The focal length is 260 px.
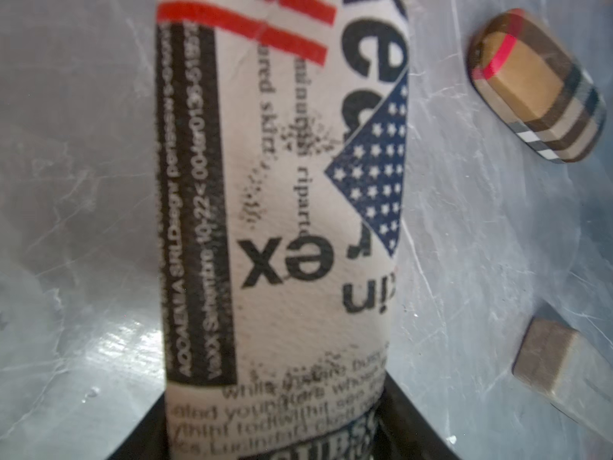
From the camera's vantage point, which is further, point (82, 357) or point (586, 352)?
point (586, 352)

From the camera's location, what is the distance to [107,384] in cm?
13.0

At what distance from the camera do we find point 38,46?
10.9 cm

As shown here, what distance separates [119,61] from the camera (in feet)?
0.403

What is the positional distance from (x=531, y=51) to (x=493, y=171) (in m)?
0.088

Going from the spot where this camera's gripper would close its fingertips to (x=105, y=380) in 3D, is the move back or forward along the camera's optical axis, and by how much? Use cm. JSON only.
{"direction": "forward", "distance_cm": 3.4}

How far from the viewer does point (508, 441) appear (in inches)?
11.72

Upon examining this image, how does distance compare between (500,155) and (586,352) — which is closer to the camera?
(500,155)

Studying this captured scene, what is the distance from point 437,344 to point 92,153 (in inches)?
11.16

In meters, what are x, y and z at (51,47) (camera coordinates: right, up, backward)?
(-0.121, 0.081, -0.111)

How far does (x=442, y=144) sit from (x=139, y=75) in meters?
0.223

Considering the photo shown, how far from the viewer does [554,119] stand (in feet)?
0.763

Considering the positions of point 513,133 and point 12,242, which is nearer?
point 12,242

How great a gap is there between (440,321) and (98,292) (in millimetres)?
256

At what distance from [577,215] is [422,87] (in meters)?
0.267

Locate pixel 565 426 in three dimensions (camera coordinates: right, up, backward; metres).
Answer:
(0.315, -0.224, -0.348)

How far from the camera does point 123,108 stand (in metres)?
0.125

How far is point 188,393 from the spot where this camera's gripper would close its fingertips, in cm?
4.8

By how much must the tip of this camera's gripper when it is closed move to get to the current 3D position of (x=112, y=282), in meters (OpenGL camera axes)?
(-0.094, 0.023, -0.032)

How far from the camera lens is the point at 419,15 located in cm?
20.5

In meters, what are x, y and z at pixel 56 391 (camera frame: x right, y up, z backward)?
(-0.126, -0.077, -0.121)

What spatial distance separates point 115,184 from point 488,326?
1.078 feet

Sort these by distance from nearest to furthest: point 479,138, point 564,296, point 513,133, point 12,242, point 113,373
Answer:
1. point 12,242
2. point 113,373
3. point 479,138
4. point 513,133
5. point 564,296

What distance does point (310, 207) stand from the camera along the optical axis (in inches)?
2.15

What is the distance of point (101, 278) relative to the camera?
126 mm

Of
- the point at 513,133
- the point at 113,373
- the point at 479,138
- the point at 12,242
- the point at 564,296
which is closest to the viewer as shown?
the point at 12,242

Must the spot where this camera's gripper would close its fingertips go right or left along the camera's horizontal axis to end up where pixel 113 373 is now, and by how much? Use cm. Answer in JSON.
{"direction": "left", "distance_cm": 9.6}
